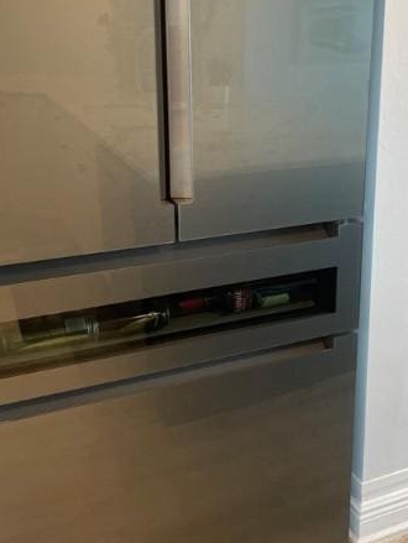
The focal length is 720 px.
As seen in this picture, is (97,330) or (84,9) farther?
(97,330)

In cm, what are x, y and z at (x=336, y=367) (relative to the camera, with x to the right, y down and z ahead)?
(33, 24, 179)

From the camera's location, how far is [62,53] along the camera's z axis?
1.30 metres

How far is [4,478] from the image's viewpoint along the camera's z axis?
1526 mm

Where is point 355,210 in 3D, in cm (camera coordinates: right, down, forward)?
(36, -14, 168)

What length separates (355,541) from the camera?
2.08 metres

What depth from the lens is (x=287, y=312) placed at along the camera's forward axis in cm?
173

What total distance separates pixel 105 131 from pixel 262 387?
2.35ft

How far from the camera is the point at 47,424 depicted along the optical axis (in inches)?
60.0

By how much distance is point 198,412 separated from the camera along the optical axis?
1657 millimetres

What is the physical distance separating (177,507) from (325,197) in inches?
31.1

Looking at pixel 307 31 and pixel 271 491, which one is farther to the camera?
pixel 271 491

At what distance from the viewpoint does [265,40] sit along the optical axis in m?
1.45

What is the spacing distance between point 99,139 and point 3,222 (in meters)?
0.24

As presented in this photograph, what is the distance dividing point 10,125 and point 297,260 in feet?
2.31

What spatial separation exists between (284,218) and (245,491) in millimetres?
674

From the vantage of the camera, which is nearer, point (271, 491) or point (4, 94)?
point (4, 94)

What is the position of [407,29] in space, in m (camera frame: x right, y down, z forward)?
(0.49, -0.58, 1.65)

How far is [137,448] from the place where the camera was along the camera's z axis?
162 cm

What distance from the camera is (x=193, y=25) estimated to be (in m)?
1.38

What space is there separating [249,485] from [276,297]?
462 millimetres
